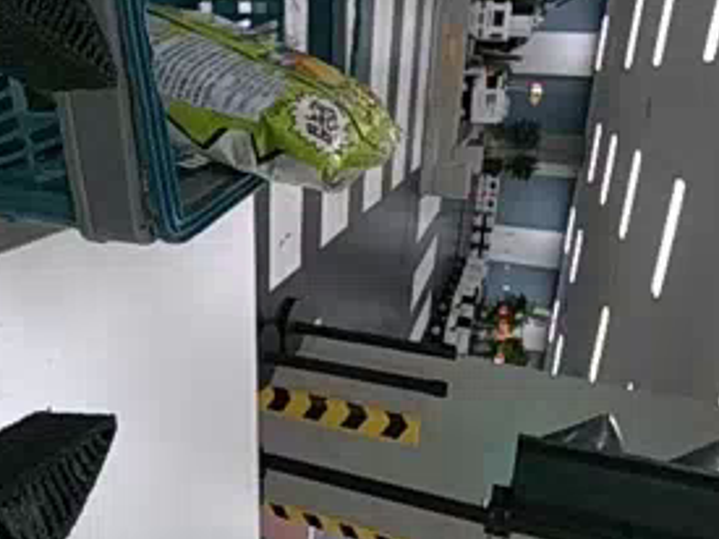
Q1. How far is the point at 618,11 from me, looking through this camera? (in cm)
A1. 1150.0

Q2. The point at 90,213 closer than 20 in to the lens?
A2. Yes.

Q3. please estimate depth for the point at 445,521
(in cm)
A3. 267.6

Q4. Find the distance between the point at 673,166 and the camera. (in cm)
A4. 627.9

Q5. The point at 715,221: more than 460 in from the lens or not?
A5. No.

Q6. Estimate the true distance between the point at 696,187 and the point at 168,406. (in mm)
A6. 5937

